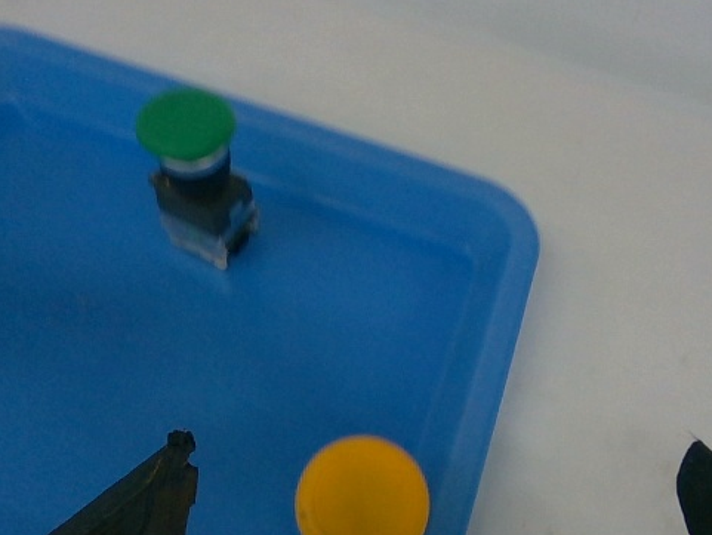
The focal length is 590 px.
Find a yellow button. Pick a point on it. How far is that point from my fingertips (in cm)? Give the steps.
Where the fingertips would meet: at (435, 460), depth ≈ 10.1 cm
Yellow button: at (361, 501), depth ≈ 16.8 cm
Ahead = object depth − fingertip depth = 16.8 − 10.1 = 6.7 cm
Right of the fingertips ≈ -1.5 cm
Down from the fingertips ≈ 2.7 cm
Straight-line distance = √(ahead² + right² + down²) = √(6.7² + (-1.5)² + 2.7²) = 7.4 cm
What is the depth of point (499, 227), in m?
0.283
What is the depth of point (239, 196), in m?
0.259
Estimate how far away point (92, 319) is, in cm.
26.7
